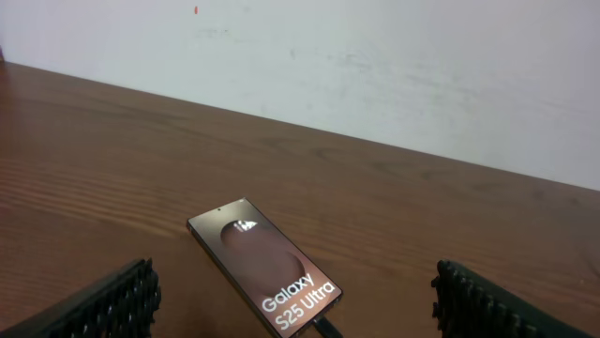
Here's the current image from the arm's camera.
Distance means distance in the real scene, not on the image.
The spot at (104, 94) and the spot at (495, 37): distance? Somewhere around 69.9 centimeters.
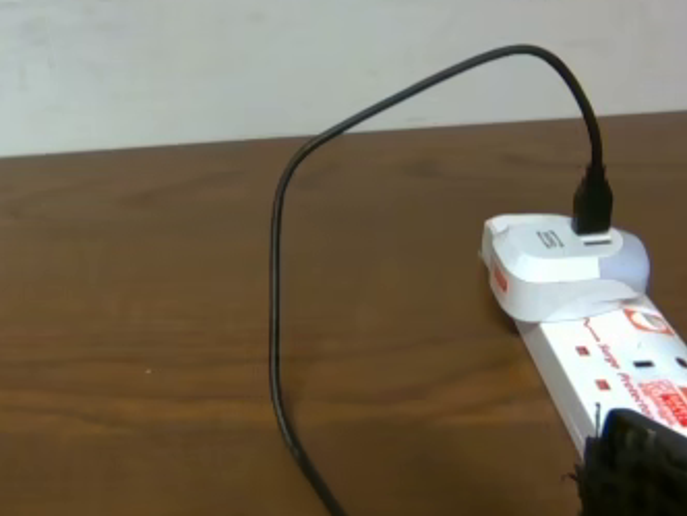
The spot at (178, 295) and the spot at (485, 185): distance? Somewhere around 24.0 centimeters.
